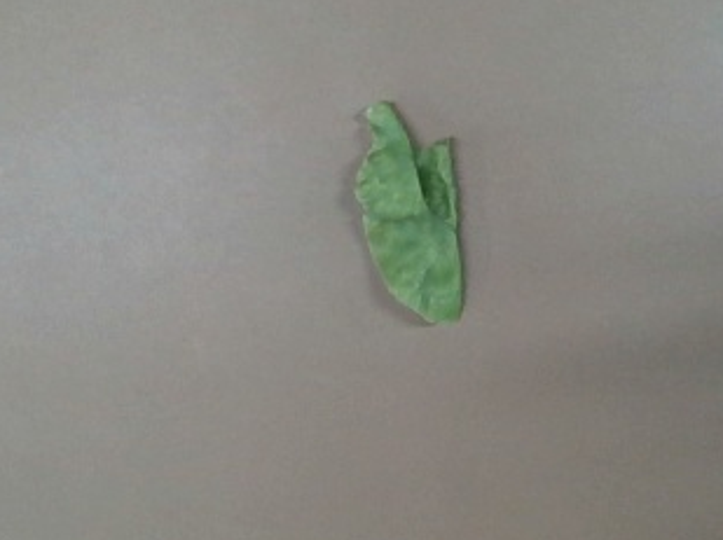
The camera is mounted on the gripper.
Q: Report the depth value at pixel (457, 524).
A: approx. 61.0 centimetres
Q: Depth estimate for pixel (125, 169), please.
A: approx. 60.2 centimetres
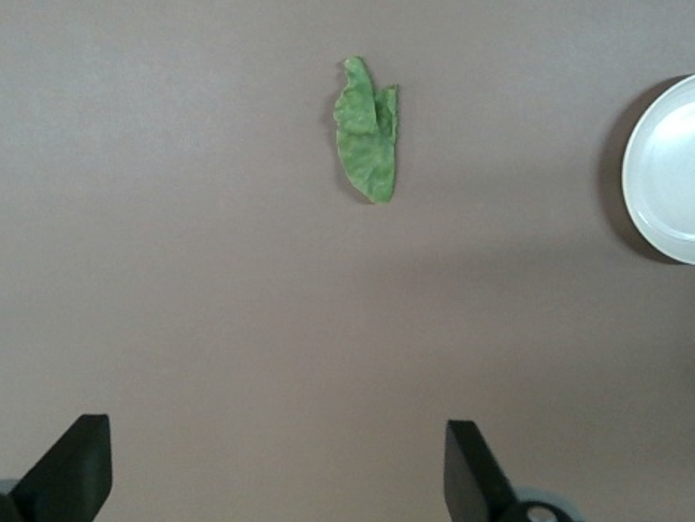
Q: Report the depth value at pixel (331, 343).
A: approx. 62.5 centimetres
Q: Depth estimate for pixel (262, 456), please.
A: approx. 64.8 centimetres
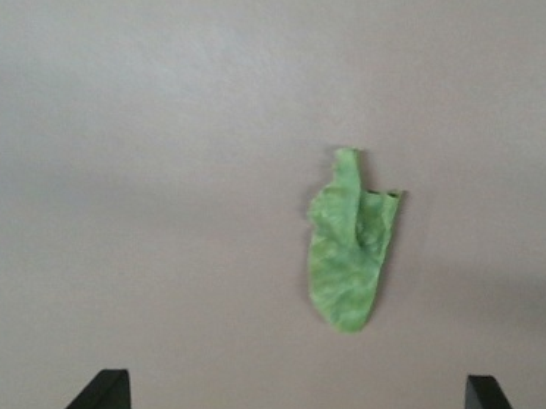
Q: Report the depth value at pixel (286, 329).
A: approx. 46.2 centimetres
Q: Depth estimate for pixel (198, 85), please.
A: approx. 45.1 centimetres
